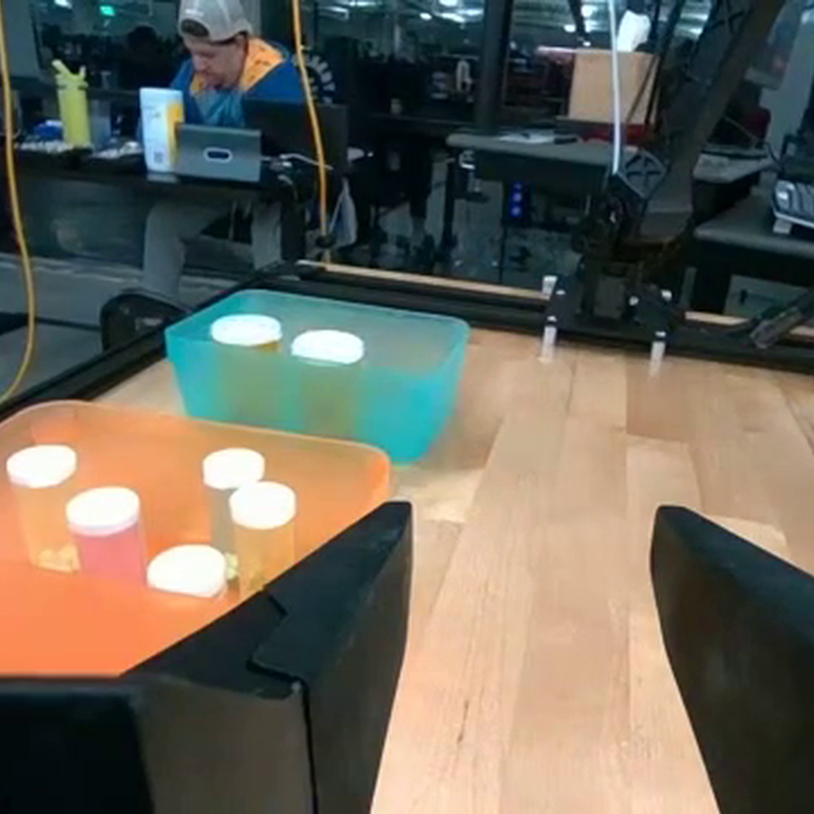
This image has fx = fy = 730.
(1) If the gripper were to line up with the teal bin at pixel <376, 403>, would it shift left or right?
Solution: left
(2) Do I correct left or right to get aligned with the white cap at pixel <44, 464>?
Solution: left
(3) Tool tip moves 10 cm along its heading. Still short of the white cap at pixel <44, 464> afterwards? Yes or no?
Solution: yes
(4) Need depth of the teal bin at pixel <376, 403> from the camera.
Solution: roughly 46 cm
